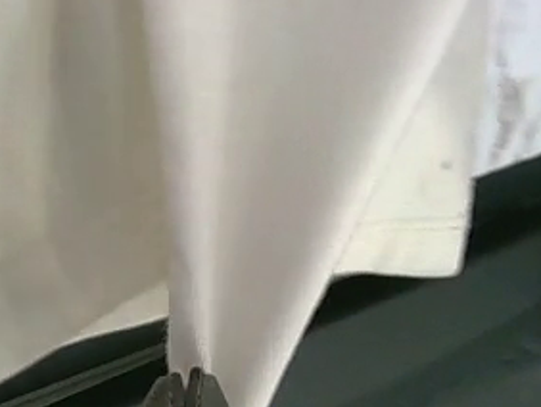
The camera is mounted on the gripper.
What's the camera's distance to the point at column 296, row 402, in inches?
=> Approximately 9.8 inches
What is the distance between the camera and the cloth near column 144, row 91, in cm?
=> Approximately 18.9 centimetres
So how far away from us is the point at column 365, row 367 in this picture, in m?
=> Approximately 0.268 metres
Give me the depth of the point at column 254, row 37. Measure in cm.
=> Approximately 20.3 centimetres
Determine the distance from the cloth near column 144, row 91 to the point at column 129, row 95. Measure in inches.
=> Approximately 0.2 inches
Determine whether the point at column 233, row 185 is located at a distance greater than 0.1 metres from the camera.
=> Yes
